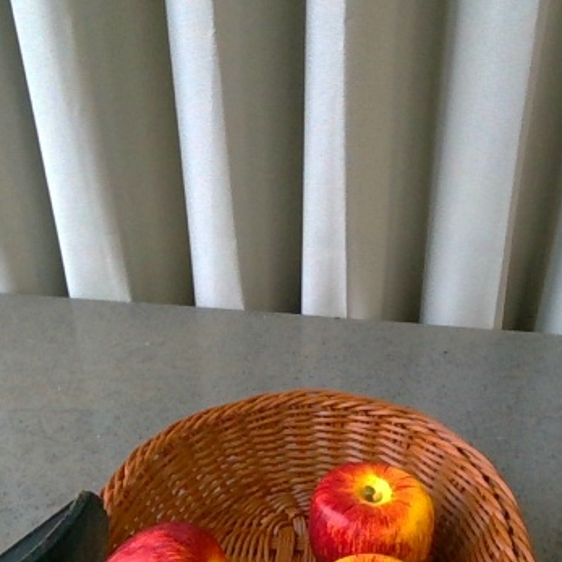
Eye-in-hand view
Input: Give the horizontal offset in the image from the fingertips to the red apple at x=371, y=507.
Output: It comes to 1.1in right.
Input: Lateral offset, tool tip to the apple basket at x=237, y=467?
Output: Maybe 2.1in left.
Input: How far back from the lens is the red apple at x=371, y=507?
Output: 13.2in, roughly.
Input: How far does the arm still need to advance before the fingertips are even with the apple basket?
Output: 10.7in along the approach axis.
